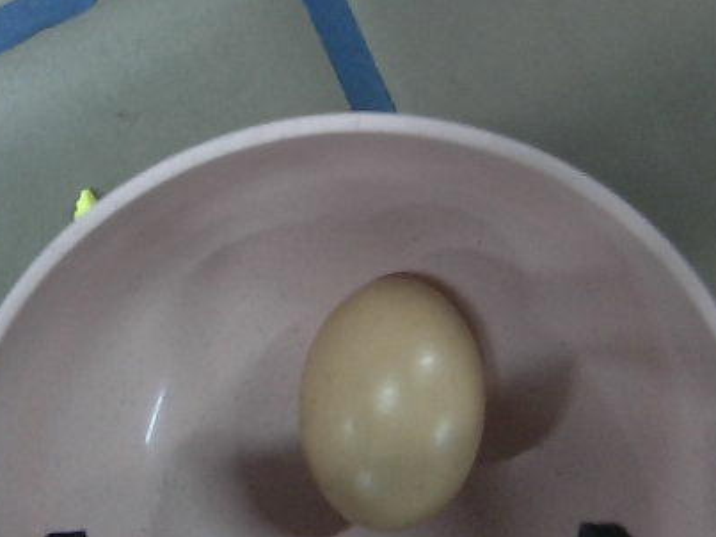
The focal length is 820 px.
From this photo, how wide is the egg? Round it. 4 centimetres.
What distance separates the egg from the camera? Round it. 17 centimetres.
